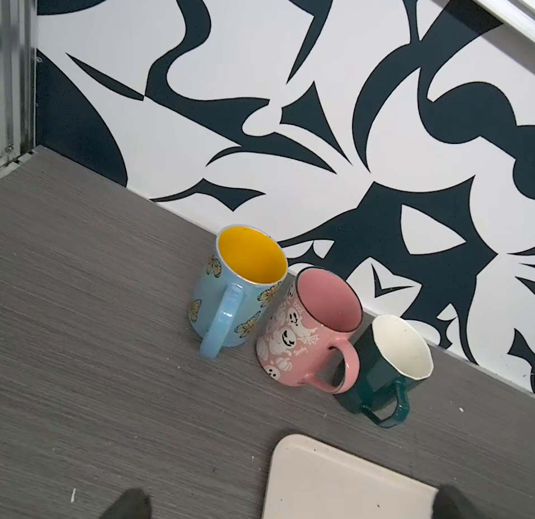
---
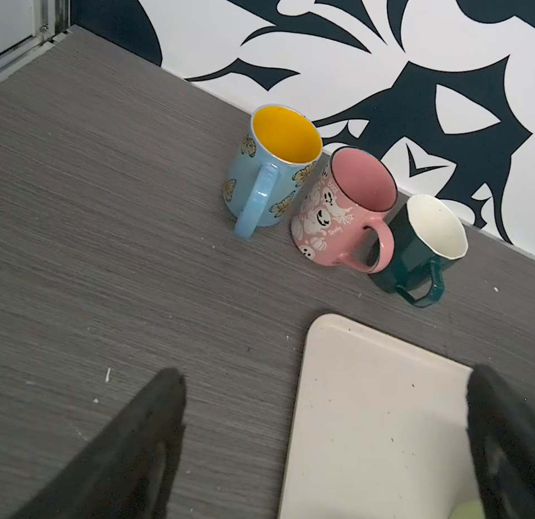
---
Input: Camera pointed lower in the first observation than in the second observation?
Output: no
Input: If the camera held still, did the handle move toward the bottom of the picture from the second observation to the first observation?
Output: yes
